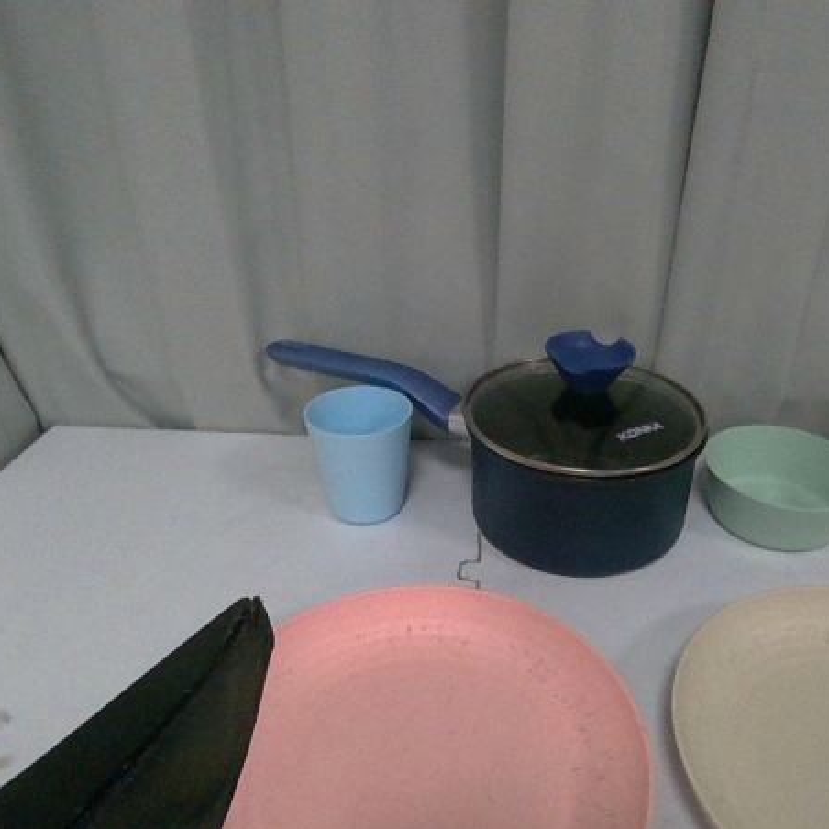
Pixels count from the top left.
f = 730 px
From the camera's view, if a tape measure were pulled out from the gripper to reach the blue cup, which way would it extend, left or right?
Left

Judging by the camera image, is 'the gripper is not to the left of the blue cup' true or false?
True

